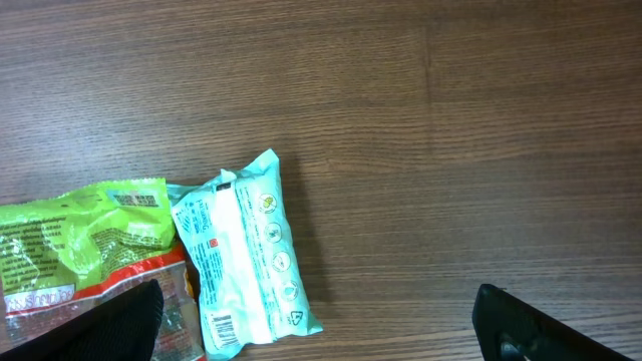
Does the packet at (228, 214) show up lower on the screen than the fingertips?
No.
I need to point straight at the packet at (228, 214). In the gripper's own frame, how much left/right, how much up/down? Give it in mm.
Left: 58 mm, down: 35 mm.
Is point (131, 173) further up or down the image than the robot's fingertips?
Up.
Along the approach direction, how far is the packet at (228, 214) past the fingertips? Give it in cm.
10.7 cm.
